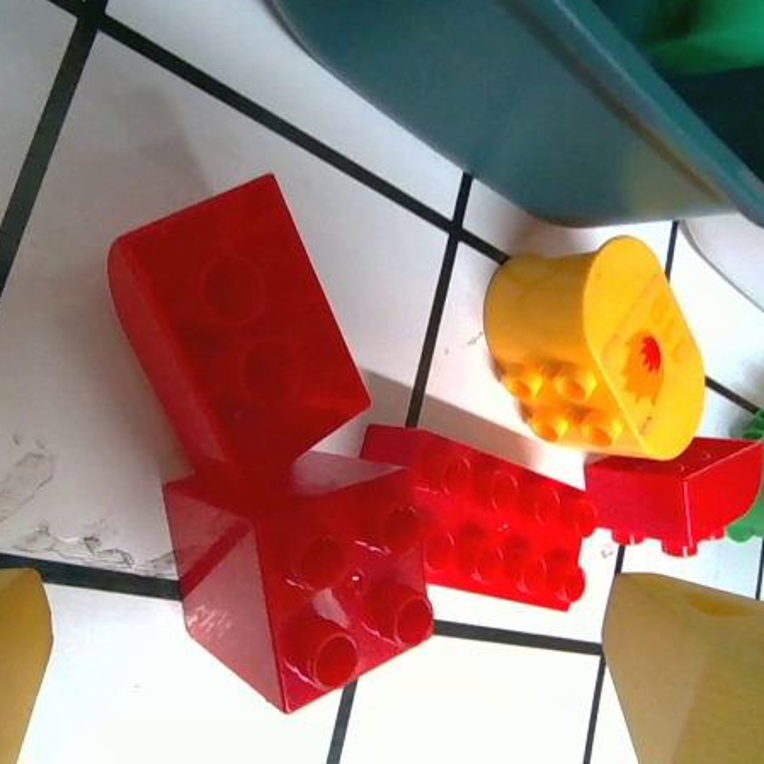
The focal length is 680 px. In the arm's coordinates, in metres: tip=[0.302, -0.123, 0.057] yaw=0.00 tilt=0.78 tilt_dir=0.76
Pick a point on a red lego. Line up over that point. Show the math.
Red lego: at (305, 569)
Going straight down, the gripper lands at: (282, 585)
Error right in the picture ≈ 0.003 m
Error up in the picture ≈ 0.003 m
Picture right, in the arm's axes = (cos(yaw), sin(yaw)) = (cos(0.00), sin(0.00)) = (1.000, 0.000)
Picture up, in the arm's axes = (-sin(yaw), cos(yaw)) = (0.000, 1.000)
Move = error right × picture right + error up × picture up = 0.003 × (1.000, 0.000) + 0.003 × (0.000, 1.000) = (0.003, 0.003) m
Target = tip + move = (0.302, -0.123) + (0.003, 0.003) = (0.305, -0.120) m
Length of the move = √(0.003² + 0.003²) = 0.004 m
Lined up before the move (within 0.02 m)? 0.004 < 0.02, so yes
